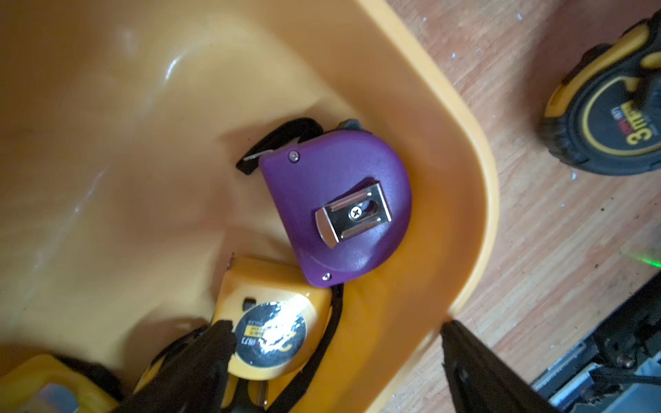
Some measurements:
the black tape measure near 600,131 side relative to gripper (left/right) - right
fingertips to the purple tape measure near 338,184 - 5.8 centimeters
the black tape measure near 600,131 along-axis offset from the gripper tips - 7.2 centimeters
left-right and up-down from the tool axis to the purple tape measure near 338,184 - right by 0.3 centimeters, up by 4.8 centimeters
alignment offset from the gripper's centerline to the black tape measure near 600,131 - right by 15.3 centimeters, up by 6.2 centimeters
